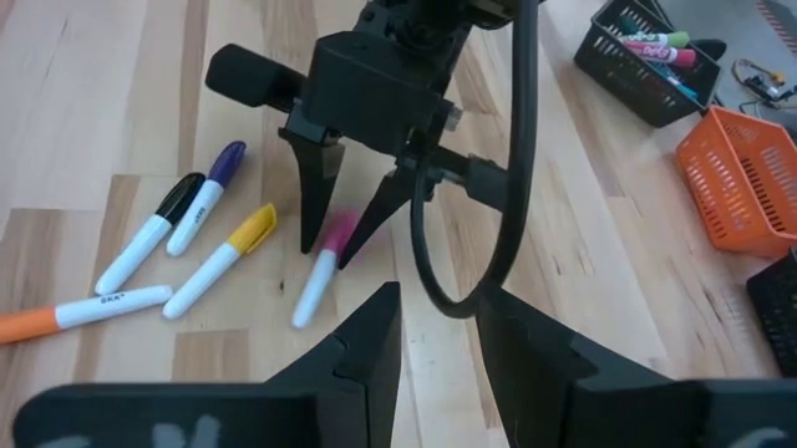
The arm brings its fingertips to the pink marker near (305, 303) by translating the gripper 6.7 cm to the left, 7.2 cm down and 11.4 cm forward.
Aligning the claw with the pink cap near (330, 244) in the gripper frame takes 5.6 cm to the left and 4.8 cm down.
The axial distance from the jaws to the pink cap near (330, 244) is 14.6 cm.
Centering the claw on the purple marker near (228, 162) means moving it 12.3 cm to the left and 0.2 cm up.
